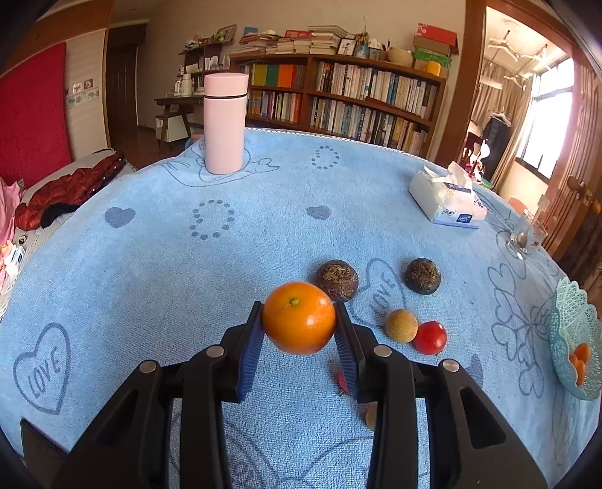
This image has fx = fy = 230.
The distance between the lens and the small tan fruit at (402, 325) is 160 millimeters.
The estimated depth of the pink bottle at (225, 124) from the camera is 286 millimeters.
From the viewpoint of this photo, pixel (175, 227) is 214 millimeters away.
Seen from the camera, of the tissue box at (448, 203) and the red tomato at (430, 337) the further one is the tissue box.
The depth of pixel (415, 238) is 270 millimeters.
